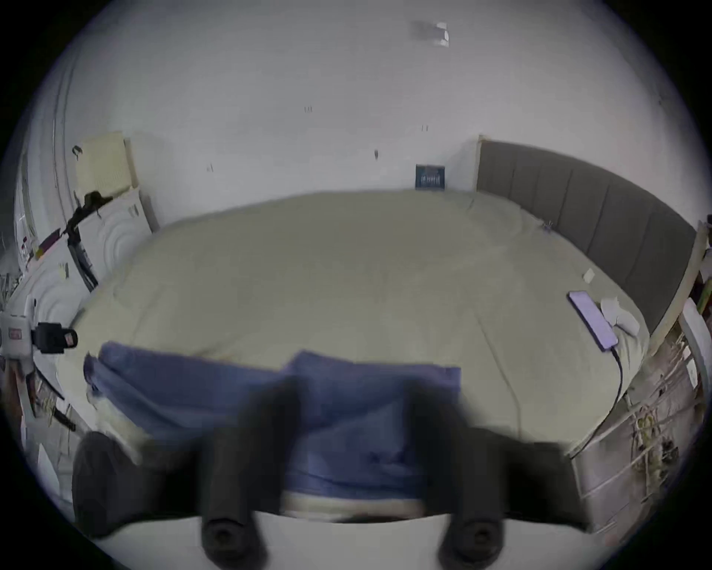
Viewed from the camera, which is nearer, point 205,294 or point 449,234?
point 205,294

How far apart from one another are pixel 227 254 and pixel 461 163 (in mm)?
1307

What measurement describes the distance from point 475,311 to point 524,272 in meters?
0.218

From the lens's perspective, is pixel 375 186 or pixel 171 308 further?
pixel 375 186

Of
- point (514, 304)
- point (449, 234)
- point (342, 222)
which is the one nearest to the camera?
point (514, 304)

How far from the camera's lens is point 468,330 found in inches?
12.03

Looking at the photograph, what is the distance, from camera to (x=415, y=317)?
0.338 meters

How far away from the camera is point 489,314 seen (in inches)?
12.82

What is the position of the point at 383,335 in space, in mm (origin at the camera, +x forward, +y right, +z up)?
(316, 43, -76)

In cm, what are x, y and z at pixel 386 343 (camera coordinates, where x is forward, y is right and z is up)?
(30.3, 4.6, -8.5)

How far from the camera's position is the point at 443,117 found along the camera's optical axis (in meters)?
0.871

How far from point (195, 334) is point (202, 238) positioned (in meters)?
0.690

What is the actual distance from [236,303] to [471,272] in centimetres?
50.9

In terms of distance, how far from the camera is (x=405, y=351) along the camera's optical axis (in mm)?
289

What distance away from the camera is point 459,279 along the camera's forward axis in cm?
40.8

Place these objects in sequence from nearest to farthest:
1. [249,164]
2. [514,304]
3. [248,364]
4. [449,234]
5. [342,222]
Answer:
1. [248,364]
2. [514,304]
3. [449,234]
4. [342,222]
5. [249,164]

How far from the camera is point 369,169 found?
3.446 feet

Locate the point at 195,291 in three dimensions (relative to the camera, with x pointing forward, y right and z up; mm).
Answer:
(438, -409, -15)

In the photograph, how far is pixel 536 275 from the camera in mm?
389

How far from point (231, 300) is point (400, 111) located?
46.43 inches

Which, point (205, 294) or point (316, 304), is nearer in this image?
point (316, 304)

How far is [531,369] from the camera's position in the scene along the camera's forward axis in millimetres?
229

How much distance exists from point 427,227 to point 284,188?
2.792 ft
